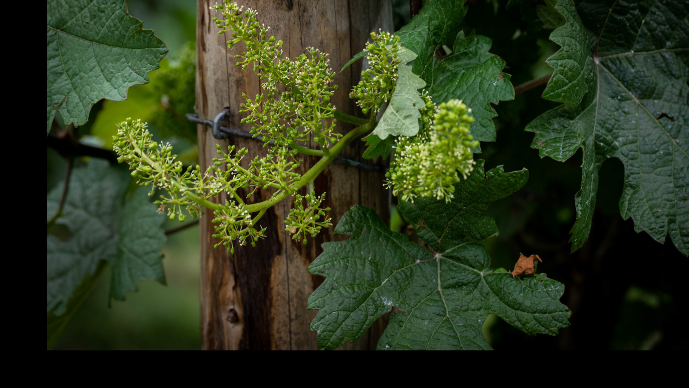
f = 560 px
Teleop here, how wide is the grapevine flower cluster located at x=288, y=138 so I can set the jaws? -> 0.105 m
The grapevine flower cluster located at x=288, y=138: how long? -> 0.157 m
distance camera the wooden post -> 0.298 m
Give the depth of the grapevine flower cluster located at x=288, y=138 relative to the camera. -> 0.257 m
